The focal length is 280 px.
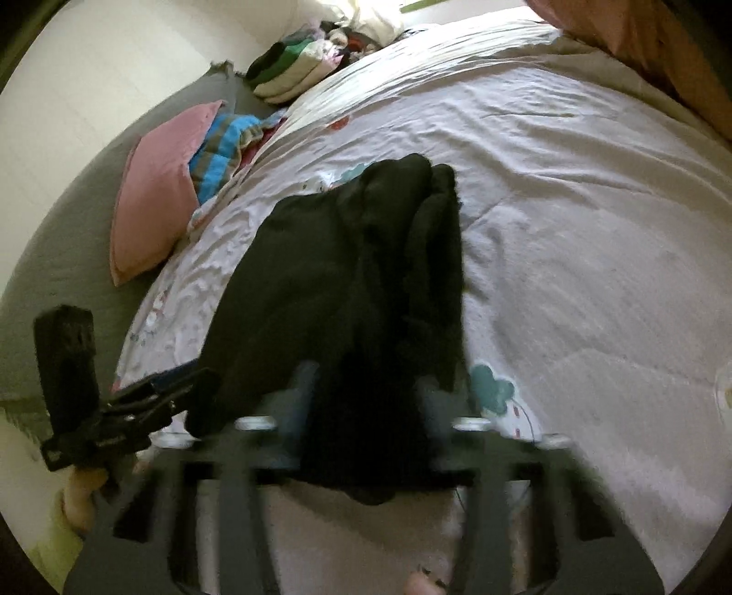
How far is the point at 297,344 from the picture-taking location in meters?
0.153

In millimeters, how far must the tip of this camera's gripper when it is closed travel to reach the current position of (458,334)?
51

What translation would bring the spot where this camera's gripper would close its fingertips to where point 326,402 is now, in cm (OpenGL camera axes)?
(-1.8, -1.0, 0.8)

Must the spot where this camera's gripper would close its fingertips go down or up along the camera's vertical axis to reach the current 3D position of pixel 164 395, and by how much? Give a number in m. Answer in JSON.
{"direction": "down", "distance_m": 0.024}

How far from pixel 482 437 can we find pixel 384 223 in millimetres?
125

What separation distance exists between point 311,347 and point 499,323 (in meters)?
0.101

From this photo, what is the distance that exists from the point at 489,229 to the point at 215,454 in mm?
190

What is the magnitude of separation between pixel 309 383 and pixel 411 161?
16.2 cm

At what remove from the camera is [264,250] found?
0.236 metres

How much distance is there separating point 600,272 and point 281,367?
0.602ft

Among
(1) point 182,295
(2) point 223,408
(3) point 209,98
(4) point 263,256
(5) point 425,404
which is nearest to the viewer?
(5) point 425,404

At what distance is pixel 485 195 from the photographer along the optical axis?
186 mm

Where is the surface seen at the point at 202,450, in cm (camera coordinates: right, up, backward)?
(-4.8, -4.4, -6.4)

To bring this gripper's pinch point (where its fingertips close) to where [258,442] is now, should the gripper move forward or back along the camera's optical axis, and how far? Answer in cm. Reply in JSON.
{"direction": "back", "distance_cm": 6.0}

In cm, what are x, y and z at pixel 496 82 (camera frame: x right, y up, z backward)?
(17.9, 29.7, -26.3)

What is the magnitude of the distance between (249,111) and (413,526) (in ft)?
5.930

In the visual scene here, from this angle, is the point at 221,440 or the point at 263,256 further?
the point at 263,256

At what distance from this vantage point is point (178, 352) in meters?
0.374

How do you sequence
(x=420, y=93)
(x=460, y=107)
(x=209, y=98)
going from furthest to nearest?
(x=209, y=98)
(x=420, y=93)
(x=460, y=107)

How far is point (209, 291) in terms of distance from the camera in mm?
409

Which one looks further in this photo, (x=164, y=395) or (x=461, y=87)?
(x=461, y=87)

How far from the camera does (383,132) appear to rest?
0.342 metres

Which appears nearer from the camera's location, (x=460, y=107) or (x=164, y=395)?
(x=164, y=395)

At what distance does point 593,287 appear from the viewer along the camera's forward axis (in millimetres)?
111

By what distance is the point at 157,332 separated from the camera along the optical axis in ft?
1.615

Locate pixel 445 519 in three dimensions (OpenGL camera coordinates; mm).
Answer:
(37, -100, -96)

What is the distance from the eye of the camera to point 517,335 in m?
0.127
